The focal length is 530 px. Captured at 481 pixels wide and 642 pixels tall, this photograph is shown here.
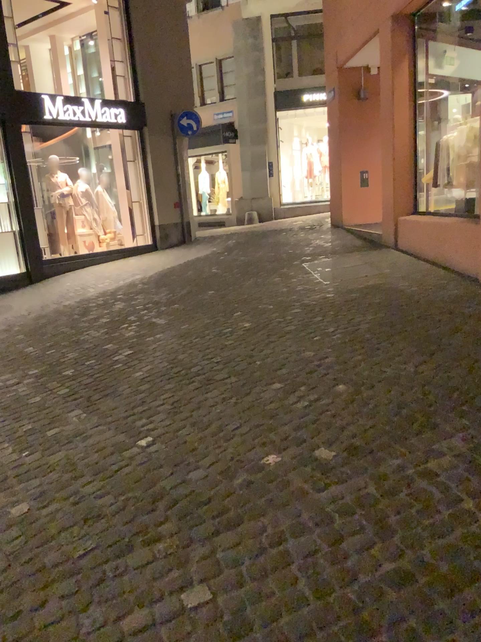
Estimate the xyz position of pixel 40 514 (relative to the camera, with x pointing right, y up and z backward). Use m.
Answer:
(-0.93, -0.93, -2.48)

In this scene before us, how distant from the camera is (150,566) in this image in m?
2.01

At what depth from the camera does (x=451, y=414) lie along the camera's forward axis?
2.73m

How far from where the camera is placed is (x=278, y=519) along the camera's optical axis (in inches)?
85.4

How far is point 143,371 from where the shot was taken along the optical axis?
4.19m

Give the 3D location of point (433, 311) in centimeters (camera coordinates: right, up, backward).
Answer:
(162, 2, -445)

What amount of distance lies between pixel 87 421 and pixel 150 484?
39.8 inches

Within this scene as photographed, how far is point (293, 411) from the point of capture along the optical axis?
309 centimetres

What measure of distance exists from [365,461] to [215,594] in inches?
37.7

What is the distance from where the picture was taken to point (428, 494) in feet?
7.05

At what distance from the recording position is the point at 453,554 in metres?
1.82

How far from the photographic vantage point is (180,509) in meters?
2.35

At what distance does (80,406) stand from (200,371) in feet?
2.92

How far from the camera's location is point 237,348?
14.2 feet

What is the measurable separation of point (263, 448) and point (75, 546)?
3.29 ft

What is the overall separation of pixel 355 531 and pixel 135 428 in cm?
161

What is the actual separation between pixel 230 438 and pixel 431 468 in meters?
1.06

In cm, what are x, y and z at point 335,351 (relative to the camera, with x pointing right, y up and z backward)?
(70, -27, -389)
